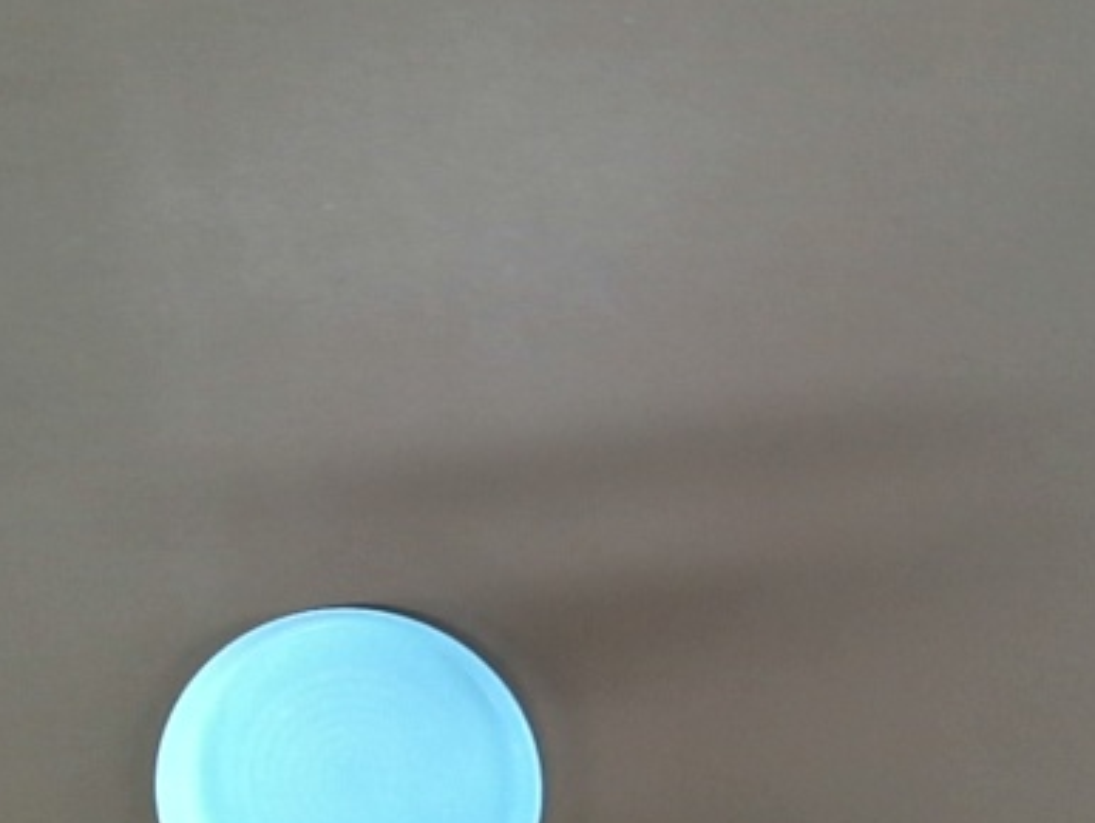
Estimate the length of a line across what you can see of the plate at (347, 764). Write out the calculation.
Actual span: about 18.5 cm
Opposite edges: (157, 788), (540, 788)
Span in pixels = 540 - 157 = 383 px
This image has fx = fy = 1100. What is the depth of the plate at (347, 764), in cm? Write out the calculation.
Distance from the camera = focal length * actual span / span in pixels = 1100 * 18.5 / 383 = 53.1 cm
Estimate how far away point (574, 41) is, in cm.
48.8
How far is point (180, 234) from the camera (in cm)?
49.9
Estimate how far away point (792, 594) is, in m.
0.528
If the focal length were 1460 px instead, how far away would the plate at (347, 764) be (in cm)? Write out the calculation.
Distance from the camera = focal length * actual span / span in pixels = 1460 * 18.5 / 383 = 70.5 cm
